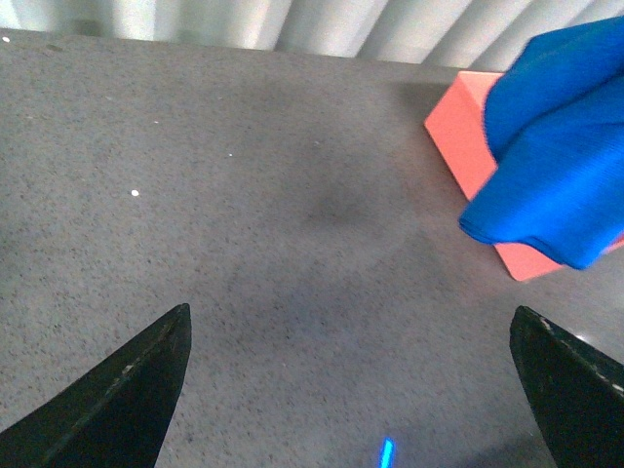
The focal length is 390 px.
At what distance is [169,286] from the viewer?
364 millimetres

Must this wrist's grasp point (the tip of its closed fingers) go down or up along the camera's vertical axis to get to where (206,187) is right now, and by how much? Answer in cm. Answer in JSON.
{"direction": "up", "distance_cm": 7.9}

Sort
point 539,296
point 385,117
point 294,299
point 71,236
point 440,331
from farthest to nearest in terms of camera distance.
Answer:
point 385,117 > point 539,296 > point 440,331 > point 294,299 > point 71,236

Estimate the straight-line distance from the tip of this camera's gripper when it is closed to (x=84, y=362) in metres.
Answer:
0.292

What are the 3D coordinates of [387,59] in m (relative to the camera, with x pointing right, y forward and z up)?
(0.140, 0.720, 0.334)

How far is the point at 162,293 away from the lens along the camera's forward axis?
1.174 feet

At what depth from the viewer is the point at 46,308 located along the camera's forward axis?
0.316 m

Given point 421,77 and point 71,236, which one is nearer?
point 71,236

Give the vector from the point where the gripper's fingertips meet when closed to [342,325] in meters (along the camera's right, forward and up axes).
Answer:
(0.024, 0.315, -0.070)

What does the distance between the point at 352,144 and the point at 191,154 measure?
23.4cm

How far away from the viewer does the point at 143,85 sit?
46.9 cm

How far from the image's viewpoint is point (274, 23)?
0.556 meters

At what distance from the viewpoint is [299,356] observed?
0.382m

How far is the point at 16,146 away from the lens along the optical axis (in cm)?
37.1

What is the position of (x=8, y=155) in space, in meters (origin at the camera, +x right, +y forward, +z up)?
(-0.287, 0.364, 0.080)

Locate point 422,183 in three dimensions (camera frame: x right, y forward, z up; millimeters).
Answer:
(166, 582, 84)

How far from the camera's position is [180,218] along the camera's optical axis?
40.2 cm

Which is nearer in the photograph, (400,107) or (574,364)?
(574,364)

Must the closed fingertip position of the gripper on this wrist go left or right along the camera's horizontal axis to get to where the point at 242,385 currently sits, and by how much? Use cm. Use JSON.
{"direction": "left", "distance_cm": 7.1}

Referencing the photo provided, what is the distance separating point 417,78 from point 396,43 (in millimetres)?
76

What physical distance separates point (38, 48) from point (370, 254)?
17.73 inches

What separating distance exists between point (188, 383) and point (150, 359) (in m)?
0.282

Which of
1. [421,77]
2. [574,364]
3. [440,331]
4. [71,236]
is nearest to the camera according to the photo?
[574,364]

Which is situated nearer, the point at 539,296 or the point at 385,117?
the point at 539,296

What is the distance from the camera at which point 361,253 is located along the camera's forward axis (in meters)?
0.475

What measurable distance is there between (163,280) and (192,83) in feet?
0.911

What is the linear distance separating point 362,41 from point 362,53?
2.04 inches
